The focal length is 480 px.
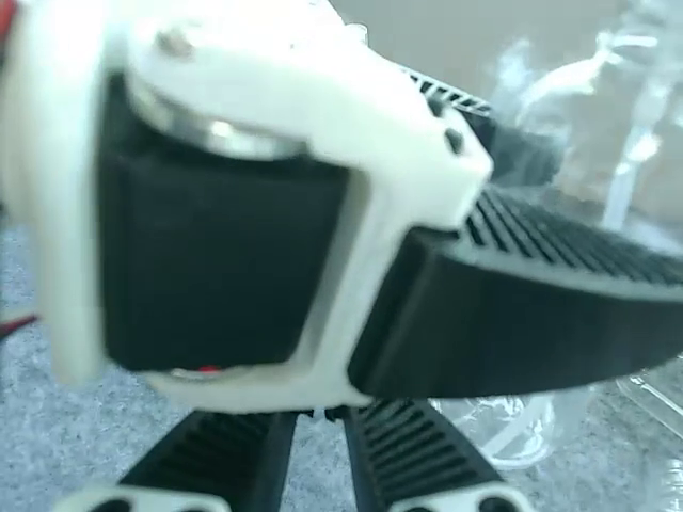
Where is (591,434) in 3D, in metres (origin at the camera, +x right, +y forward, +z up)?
(0.118, 0.240, -0.088)

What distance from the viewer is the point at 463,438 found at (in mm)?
89

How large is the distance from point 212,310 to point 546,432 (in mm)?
233

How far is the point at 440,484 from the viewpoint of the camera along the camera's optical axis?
8.0 cm

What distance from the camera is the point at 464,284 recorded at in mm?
50

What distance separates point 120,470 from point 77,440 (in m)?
0.030

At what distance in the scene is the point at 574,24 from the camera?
0.381 m

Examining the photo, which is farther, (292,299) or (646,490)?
(646,490)

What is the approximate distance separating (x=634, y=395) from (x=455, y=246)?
264mm

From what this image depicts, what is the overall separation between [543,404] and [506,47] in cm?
31.2

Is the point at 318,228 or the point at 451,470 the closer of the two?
the point at 318,228

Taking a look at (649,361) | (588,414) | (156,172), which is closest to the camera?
(156,172)

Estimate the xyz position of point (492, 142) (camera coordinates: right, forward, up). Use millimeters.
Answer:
(34, 119, 28)

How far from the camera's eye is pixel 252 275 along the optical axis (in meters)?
0.051

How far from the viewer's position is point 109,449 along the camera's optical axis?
0.228m

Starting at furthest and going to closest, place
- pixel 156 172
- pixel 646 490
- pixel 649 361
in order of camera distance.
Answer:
1. pixel 646 490
2. pixel 649 361
3. pixel 156 172

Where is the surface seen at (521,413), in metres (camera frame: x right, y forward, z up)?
(0.086, 0.249, -0.081)

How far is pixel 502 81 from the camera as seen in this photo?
1.430 feet

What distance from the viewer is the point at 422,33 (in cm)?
46.2

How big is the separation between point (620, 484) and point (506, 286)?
0.728 ft

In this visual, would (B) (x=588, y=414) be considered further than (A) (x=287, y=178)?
Yes

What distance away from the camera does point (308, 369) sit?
6.0 cm

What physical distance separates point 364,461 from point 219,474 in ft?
0.082
